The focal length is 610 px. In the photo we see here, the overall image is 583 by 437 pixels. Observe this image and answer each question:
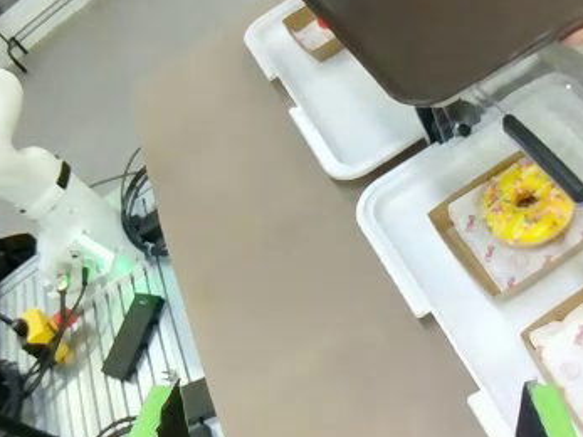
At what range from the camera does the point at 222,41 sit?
1.091 metres

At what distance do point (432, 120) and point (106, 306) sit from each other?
664 mm

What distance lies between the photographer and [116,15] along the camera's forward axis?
3.674m

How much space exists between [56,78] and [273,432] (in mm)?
3460

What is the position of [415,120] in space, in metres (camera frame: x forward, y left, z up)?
(0.742, -0.154, 0.123)

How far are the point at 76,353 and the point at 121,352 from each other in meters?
0.130

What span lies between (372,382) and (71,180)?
26.22 inches

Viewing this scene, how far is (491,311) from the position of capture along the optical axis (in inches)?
21.86

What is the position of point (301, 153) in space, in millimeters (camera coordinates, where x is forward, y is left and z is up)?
(814, -13, 87)

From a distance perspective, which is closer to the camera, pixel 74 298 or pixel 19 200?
pixel 19 200

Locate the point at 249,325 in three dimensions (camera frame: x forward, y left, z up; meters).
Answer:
(0.691, 0.049, -0.122)

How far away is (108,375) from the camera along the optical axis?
37.22 inches

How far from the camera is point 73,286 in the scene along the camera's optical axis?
104.6 centimetres

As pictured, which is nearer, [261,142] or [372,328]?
[372,328]

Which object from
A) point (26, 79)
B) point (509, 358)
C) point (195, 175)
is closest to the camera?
point (509, 358)

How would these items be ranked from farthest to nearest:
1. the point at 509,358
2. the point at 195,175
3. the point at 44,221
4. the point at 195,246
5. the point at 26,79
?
the point at 26,79 > the point at 44,221 > the point at 195,175 > the point at 195,246 > the point at 509,358

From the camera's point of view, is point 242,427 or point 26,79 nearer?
point 242,427

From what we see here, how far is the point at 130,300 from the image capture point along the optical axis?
3.336 feet

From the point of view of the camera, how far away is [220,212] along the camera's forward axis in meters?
0.823

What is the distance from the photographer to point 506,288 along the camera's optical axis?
0.559 metres

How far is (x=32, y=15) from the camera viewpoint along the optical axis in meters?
4.000

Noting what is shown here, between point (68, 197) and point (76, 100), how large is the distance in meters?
2.435

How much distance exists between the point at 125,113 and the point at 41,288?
182.9cm
